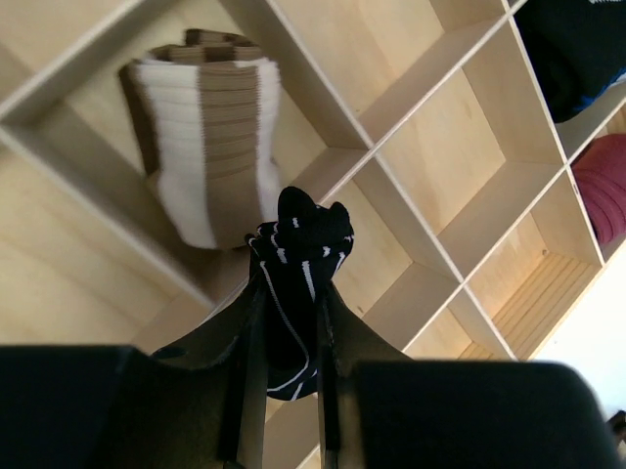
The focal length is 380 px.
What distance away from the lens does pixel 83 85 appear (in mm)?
170

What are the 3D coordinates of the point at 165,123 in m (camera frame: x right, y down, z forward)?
(-0.056, -0.043, 0.146)

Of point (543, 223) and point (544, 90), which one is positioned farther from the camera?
point (543, 223)

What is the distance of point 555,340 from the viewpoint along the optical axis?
385 millimetres

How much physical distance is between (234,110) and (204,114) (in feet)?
0.036

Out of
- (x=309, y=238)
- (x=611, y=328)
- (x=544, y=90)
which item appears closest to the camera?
(x=309, y=238)

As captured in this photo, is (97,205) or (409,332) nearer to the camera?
(97,205)

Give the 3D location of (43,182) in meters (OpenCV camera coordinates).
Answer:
(-0.123, -0.025, 0.174)

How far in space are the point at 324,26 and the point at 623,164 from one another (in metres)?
0.259

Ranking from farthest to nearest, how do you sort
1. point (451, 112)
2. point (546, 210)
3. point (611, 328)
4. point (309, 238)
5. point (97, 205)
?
1. point (611, 328)
2. point (546, 210)
3. point (451, 112)
4. point (97, 205)
5. point (309, 238)

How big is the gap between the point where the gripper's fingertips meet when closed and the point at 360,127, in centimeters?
8.3

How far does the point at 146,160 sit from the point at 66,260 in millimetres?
66

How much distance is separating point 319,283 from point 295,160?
11.6 centimetres

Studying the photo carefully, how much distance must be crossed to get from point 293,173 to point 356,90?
6.2 centimetres

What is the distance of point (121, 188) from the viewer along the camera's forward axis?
7.35 inches

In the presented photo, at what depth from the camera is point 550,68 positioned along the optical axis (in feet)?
0.712

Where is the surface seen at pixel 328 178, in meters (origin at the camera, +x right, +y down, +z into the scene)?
(0.008, -0.030, 0.196)

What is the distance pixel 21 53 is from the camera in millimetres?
161

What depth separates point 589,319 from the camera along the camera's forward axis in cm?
40.1

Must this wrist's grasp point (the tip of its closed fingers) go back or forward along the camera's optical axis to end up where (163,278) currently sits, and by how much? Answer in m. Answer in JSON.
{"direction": "forward", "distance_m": 0.058}

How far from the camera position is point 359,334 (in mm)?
87

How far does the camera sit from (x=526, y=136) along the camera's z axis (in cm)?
25.7

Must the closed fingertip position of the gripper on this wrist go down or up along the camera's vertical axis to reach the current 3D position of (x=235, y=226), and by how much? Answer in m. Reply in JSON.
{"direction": "up", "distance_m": 0.023}

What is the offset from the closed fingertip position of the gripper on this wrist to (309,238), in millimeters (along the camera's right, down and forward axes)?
(5, -17, -26)

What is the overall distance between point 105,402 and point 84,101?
18.1 centimetres

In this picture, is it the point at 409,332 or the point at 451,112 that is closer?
the point at 409,332

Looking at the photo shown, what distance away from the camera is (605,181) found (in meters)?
0.293
